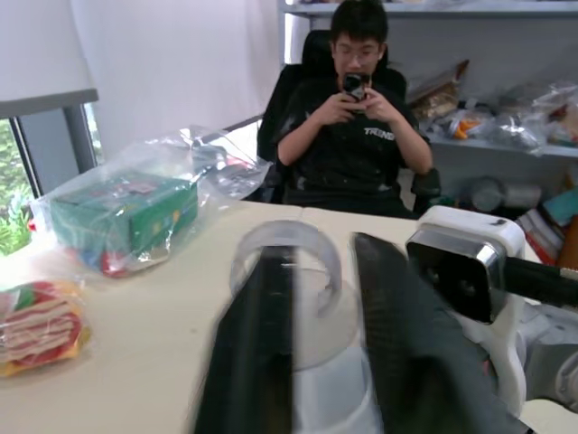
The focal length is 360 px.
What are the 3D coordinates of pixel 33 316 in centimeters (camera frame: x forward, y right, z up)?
(31.5, -22.8, -8.7)

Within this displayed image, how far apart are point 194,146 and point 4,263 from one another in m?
0.318

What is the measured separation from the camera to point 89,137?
772mm

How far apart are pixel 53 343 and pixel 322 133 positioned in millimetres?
885

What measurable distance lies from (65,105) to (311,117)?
59.1 centimetres

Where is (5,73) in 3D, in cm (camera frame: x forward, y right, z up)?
(63.6, -51.2, 26.3)

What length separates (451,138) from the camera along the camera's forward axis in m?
1.418

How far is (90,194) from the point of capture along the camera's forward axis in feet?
1.575

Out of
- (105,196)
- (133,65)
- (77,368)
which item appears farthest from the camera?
(133,65)

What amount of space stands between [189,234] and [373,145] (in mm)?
674

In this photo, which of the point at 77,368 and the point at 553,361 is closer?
the point at 553,361

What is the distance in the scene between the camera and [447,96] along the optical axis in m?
1.482

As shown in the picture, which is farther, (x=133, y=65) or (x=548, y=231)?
(x=548, y=231)

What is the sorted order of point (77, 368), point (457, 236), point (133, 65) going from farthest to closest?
1. point (133, 65)
2. point (77, 368)
3. point (457, 236)

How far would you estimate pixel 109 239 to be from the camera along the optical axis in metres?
0.444

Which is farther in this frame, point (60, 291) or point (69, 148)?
point (69, 148)

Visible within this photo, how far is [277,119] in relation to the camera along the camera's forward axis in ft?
3.610

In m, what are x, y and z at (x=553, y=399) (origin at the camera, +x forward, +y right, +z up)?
(0.209, 0.156, -0.107)

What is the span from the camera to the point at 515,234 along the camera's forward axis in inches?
5.77

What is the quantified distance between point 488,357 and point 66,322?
358mm

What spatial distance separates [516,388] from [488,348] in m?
0.023

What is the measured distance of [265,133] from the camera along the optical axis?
111.5cm

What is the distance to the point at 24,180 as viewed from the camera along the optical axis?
0.766 metres
